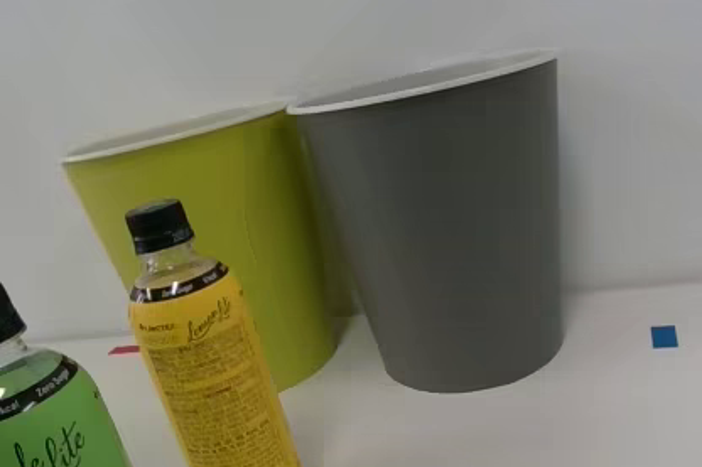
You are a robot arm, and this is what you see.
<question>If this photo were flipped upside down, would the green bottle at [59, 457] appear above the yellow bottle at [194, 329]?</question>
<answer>yes</answer>
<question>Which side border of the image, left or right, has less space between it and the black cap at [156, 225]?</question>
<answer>left</answer>
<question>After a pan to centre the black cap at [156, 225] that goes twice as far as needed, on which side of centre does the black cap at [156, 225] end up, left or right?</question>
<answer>right</answer>
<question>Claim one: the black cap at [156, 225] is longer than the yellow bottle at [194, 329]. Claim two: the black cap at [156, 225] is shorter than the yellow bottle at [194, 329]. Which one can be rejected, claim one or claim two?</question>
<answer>claim one</answer>
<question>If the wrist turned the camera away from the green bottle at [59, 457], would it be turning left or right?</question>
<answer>right</answer>
